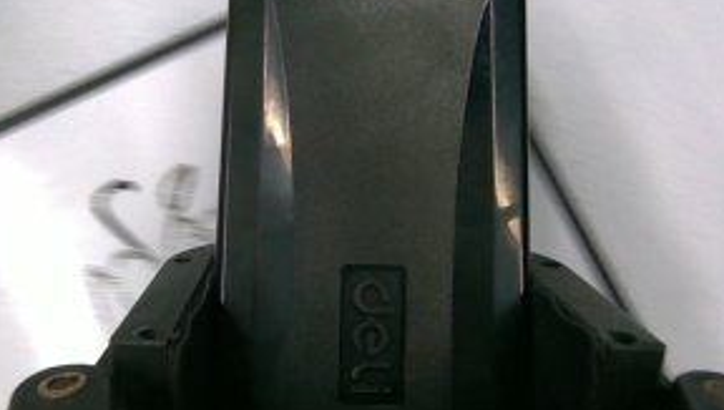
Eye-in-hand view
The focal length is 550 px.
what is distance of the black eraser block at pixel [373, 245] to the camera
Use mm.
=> 75 millimeters
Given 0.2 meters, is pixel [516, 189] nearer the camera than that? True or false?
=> True
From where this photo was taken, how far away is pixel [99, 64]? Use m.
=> 0.12 meters
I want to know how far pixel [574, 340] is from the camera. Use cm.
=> 7 centimeters
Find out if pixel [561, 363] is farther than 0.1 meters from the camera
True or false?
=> False
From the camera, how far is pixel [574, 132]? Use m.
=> 0.13 meters
